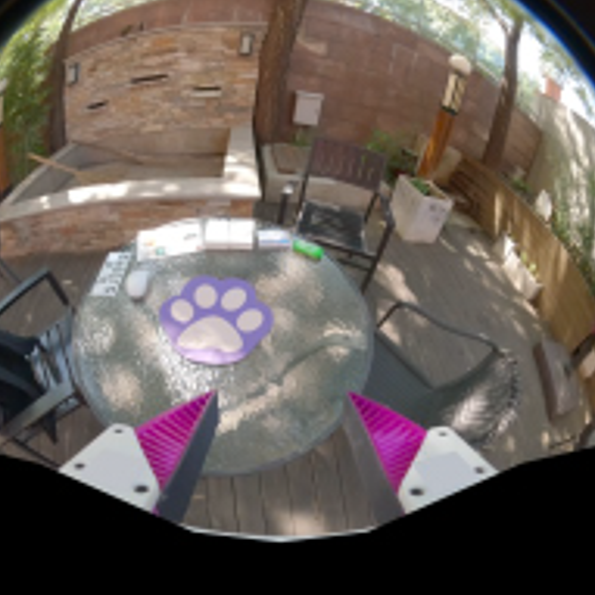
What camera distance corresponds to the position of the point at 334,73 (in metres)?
2.526

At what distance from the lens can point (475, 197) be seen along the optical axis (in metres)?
3.277

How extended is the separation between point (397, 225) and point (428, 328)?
4.009 feet

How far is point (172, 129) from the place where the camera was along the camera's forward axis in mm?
2566

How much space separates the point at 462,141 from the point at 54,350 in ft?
17.549

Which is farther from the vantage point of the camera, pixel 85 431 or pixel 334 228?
pixel 334 228

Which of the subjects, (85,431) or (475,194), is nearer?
(85,431)

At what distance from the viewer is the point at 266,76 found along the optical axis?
2.233 meters

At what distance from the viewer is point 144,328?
56.8 cm

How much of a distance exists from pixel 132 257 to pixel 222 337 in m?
0.404

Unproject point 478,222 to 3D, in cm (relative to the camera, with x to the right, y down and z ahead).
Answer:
(274.4, -110.7, 331.4)

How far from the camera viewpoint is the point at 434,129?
214.8 cm

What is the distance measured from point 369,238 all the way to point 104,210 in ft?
6.934

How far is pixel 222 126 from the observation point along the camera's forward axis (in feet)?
8.857

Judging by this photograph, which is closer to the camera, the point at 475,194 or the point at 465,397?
the point at 465,397

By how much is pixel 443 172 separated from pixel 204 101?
361.6 centimetres

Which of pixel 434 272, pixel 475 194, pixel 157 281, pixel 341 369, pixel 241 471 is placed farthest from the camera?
pixel 475 194

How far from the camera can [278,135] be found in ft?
9.841

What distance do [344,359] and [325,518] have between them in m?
0.839

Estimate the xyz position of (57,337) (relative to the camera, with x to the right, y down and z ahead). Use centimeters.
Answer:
(-94.3, 16.6, 74.6)

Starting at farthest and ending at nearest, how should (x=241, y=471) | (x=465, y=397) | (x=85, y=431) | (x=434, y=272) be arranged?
1. (x=434, y=272)
2. (x=85, y=431)
3. (x=465, y=397)
4. (x=241, y=471)

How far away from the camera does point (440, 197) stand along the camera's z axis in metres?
2.274

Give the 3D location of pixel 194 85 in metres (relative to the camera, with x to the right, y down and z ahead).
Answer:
(-1.126, -2.426, 2.215)
